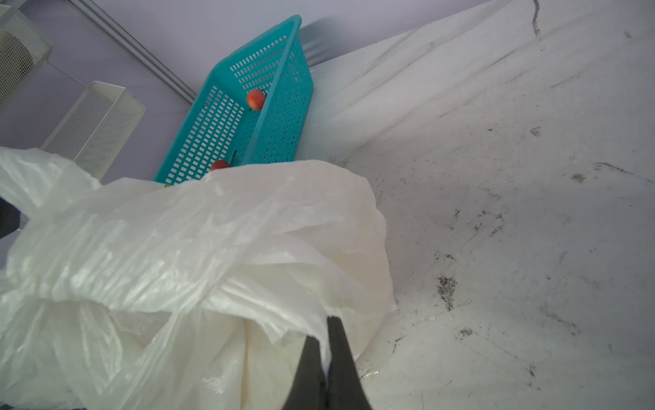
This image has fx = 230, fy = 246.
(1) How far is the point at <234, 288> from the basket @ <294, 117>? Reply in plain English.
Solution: About 13.9 inches.
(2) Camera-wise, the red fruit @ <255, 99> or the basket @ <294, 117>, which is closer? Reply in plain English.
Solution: That's the basket.
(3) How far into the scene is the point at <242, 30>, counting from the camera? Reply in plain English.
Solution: It's 20.1 inches away.
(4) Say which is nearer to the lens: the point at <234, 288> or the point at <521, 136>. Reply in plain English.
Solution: the point at <234, 288>
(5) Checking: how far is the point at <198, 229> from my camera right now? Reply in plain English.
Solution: 3.3 inches.
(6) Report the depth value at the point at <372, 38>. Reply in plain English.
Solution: The point at <372, 38> sits about 17.4 inches away.
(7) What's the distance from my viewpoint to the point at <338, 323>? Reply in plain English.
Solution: The point at <338, 323> sits about 3.2 inches away.
